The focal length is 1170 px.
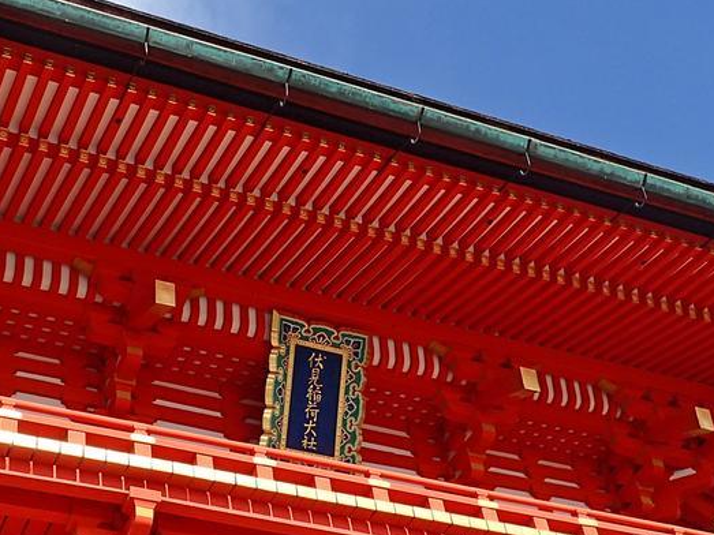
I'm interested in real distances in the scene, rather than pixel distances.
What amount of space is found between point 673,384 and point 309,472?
213 inches

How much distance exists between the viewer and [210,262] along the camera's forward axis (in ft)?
37.0

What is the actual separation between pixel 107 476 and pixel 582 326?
5.96 meters

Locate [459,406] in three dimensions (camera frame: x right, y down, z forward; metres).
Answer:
(1.04, 1.43, 12.24)

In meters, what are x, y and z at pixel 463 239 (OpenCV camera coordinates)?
(1.01, -0.26, 11.69)

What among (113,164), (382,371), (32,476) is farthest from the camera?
(382,371)

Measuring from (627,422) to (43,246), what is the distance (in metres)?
6.71

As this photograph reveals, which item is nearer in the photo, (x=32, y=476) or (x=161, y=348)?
(x=32, y=476)

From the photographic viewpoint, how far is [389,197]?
11.1m

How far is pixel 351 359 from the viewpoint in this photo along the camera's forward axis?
38.5 ft

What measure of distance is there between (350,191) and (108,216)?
7.37 ft

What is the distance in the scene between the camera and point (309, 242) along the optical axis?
11317 millimetres

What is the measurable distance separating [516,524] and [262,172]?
3.81 m

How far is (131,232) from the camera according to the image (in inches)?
426

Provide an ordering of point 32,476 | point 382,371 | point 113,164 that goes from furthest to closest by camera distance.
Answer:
point 382,371, point 113,164, point 32,476

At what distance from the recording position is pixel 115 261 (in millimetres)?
10785

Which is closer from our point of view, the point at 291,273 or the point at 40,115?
the point at 40,115

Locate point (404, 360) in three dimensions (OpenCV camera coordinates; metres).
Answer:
(0.47, 0.96, 12.08)

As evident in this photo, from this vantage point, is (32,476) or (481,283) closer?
(32,476)

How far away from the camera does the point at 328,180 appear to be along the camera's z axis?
10.8 m

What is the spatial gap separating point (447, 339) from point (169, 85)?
4079 millimetres

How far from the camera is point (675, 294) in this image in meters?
12.6

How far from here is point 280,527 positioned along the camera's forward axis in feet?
30.1
